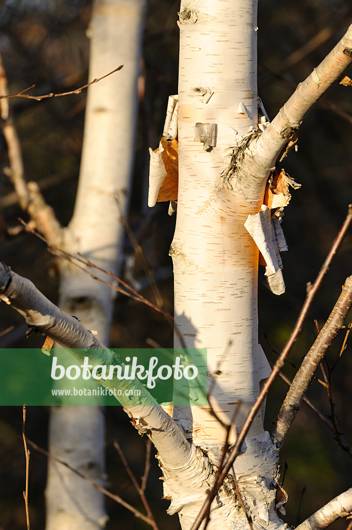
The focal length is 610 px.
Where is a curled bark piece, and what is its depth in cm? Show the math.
Location: (267, 248)
Edge pixels: (258, 212), (279, 293)
Span in pixels = √((279 - 258)² + (293 - 212)²) = 84 px
Physical span ≈ 10.5 cm
Distance from the camera = focal length × physical span / span in pixels = 610 × 10.5 / 84 = 76.2 cm
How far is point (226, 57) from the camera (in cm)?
76.6
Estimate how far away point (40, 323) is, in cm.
60.0
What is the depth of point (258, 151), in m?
0.705
